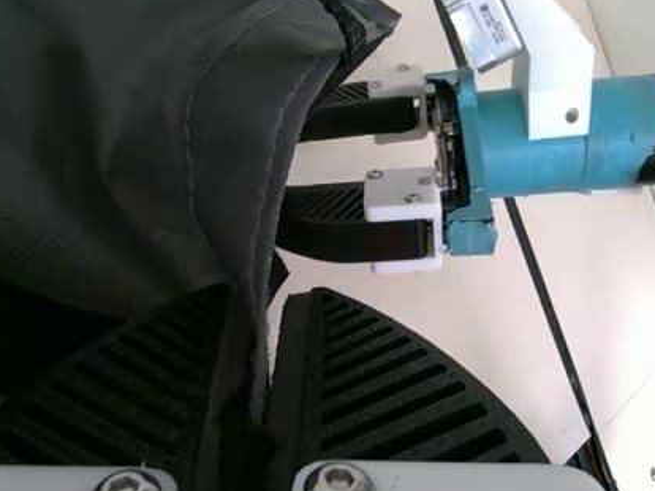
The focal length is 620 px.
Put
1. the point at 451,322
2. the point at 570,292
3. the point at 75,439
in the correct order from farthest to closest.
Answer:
1. the point at 570,292
2. the point at 451,322
3. the point at 75,439

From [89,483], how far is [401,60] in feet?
1.625

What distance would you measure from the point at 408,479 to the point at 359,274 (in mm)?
371

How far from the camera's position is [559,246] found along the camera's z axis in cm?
61.8

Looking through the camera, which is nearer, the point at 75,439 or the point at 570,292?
the point at 75,439

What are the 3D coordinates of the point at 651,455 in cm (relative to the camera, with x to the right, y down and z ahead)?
(34.0, 22.1, 65.0)

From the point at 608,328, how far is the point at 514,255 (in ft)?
0.541

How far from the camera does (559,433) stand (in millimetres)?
556

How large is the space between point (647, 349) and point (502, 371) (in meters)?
0.270

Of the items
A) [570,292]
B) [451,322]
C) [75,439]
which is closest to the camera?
[75,439]

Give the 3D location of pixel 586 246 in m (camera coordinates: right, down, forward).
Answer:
(0.271, 0.001, 0.651)

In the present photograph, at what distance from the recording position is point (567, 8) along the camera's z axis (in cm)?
73.0

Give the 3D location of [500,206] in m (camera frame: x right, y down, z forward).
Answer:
(0.158, -0.035, 0.566)

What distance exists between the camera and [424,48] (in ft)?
1.781

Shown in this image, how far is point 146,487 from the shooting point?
67 mm

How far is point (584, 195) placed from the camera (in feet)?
2.191

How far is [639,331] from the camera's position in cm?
68.7

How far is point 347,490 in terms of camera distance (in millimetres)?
69

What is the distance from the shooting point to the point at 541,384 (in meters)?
0.554

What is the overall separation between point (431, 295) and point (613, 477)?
0.952 ft

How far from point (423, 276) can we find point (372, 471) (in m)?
0.418

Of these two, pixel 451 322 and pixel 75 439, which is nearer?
pixel 75 439
